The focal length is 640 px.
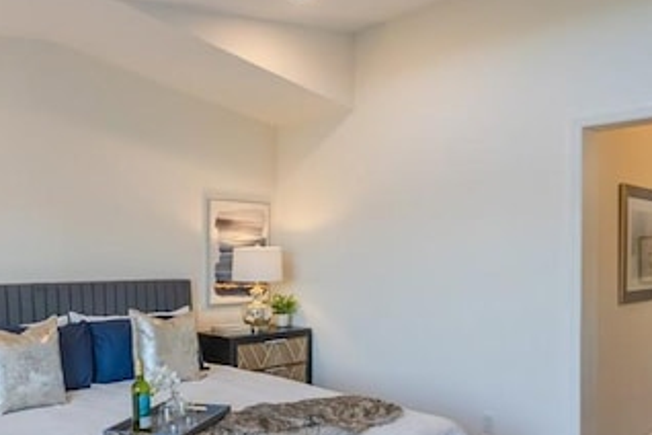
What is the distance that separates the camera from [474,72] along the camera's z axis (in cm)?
422

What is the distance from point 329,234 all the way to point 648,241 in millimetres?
2240

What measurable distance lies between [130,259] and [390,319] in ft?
6.22

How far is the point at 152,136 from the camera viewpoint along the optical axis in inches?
181

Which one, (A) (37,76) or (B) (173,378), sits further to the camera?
(A) (37,76)

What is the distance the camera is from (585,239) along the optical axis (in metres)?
3.73

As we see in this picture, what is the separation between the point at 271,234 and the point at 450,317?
1.77 m

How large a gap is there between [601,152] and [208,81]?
257cm

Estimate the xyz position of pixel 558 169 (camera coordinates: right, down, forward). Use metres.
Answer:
(1.28, -0.25, 3.83)

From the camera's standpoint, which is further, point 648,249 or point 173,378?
point 648,249

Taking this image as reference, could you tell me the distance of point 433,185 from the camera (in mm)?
4365

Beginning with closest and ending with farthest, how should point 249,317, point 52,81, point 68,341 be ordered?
point 68,341, point 52,81, point 249,317

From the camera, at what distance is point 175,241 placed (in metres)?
4.69

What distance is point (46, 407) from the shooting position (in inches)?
115

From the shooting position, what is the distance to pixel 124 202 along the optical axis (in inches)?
173

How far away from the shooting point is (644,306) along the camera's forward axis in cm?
486

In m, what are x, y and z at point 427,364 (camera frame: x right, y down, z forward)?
(0.66, 0.99, 4.35)

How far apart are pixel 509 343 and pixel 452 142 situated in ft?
4.30

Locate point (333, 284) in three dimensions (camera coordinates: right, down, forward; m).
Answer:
(0.04, 0.52, 4.95)

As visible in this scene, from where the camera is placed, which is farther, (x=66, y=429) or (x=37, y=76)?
(x=37, y=76)

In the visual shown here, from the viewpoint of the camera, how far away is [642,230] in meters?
4.77

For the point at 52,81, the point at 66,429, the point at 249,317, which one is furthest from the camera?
the point at 249,317

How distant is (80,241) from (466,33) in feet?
9.26
